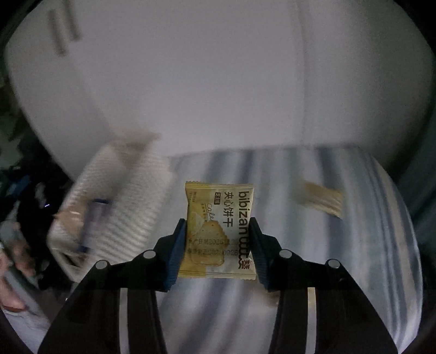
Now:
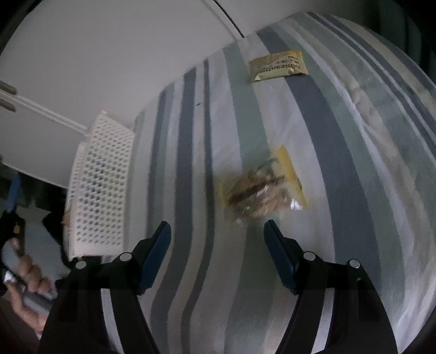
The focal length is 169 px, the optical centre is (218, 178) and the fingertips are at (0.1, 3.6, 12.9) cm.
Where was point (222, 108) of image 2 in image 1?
[276, 215]
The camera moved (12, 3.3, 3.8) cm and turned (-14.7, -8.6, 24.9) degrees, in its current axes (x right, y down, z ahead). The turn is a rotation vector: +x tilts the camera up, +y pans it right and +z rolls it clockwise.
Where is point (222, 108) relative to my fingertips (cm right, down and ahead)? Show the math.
In image 1: (276, 215)
Lens distortion: small
With the camera's turn undone = (276, 215) rotated by (14.7, 8.6, -24.9) degrees = (307, 138)
Shift in x = 307 - 222 = 85 px
Pixels from centre = 307 - 218 = 89 px
Depth = (focal length * move right - pixels from centre * move ahead) / shift = (169 * 12 - 89 * 3.8) / 85 = (2028 - 338.2) / 85 = 1689.8 / 85 = 19.9 cm
Right of the camera: about 0.5 cm
Down from the camera: about -8.9 cm
From the fingertips = (right, down, depth) - fingertips = (0.5, -8.9, 19.9) - (0.1, 3.6, 12.9) = (0.4, -12.5, 7.0) cm
Between the fingers? no
